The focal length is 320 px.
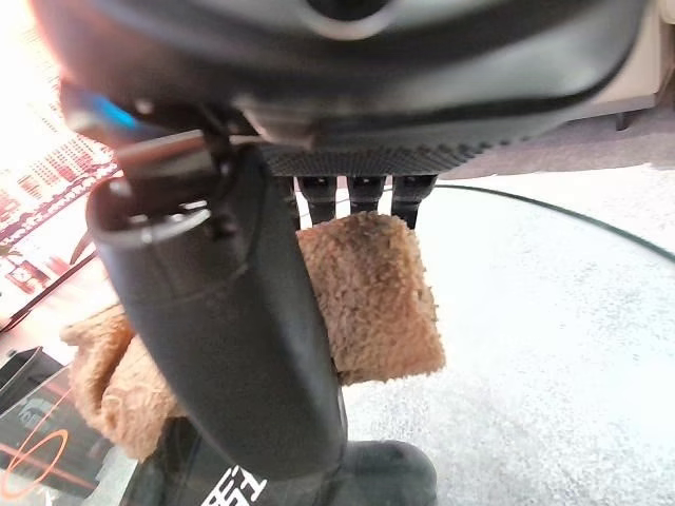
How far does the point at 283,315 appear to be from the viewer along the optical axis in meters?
0.067

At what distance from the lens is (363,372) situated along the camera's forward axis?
10.2cm

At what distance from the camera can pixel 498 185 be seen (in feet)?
2.833

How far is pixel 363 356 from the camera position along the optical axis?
0.100 meters

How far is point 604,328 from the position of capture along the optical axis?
0.463 meters

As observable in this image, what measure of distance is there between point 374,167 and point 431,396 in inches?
20.63

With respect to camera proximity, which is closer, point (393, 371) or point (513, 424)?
point (393, 371)

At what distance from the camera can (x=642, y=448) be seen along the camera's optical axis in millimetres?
353

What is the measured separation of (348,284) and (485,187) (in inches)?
35.93

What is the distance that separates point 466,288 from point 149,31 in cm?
69.1

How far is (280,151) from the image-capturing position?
0.073 metres

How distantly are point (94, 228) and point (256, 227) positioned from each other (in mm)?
26

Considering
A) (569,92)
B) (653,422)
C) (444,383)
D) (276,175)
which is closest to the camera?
(569,92)

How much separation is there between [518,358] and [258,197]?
0.552 metres

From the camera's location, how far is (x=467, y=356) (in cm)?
54.2

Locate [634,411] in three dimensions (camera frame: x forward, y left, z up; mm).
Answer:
(378, -359, -179)

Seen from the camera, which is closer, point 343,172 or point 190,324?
point 190,324

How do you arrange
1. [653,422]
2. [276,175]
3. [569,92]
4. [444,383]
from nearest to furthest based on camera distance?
[569,92], [276,175], [653,422], [444,383]

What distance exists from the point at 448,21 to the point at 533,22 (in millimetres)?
12

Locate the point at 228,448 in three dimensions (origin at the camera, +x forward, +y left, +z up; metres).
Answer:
(0.081, 0.027, -0.048)

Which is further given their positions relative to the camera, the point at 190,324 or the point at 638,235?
the point at 638,235

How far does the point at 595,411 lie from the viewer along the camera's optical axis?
39.8 cm

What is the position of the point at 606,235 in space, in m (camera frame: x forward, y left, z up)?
(0.573, -0.489, 0.049)
